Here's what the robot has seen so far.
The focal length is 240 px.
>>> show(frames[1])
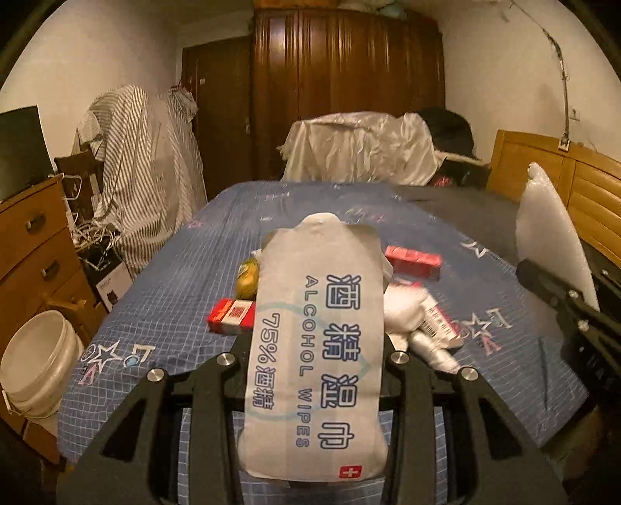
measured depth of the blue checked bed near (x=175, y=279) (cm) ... 43
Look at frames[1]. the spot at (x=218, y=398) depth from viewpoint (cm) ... 6
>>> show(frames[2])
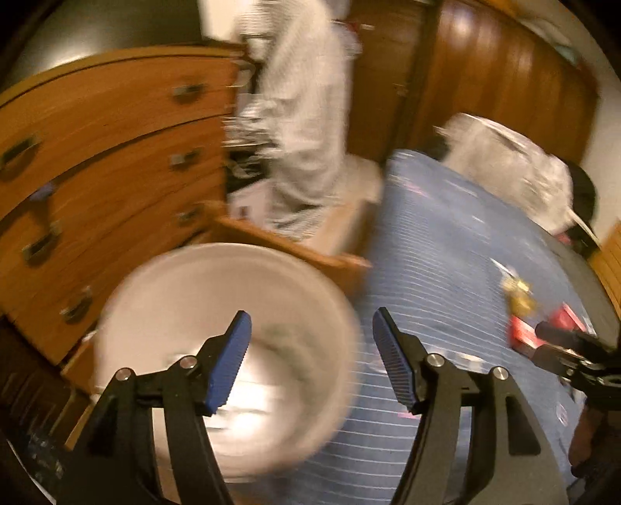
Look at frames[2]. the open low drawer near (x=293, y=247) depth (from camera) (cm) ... 31
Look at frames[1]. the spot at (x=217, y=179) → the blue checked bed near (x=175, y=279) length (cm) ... 233
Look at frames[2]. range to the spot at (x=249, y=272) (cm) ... 29
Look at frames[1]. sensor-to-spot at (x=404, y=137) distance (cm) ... 156
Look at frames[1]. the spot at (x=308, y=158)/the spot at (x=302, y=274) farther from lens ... spot at (x=308, y=158)
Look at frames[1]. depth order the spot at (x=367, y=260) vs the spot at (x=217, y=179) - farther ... spot at (x=217, y=179)
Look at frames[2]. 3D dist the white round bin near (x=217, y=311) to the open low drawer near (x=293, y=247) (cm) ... 14
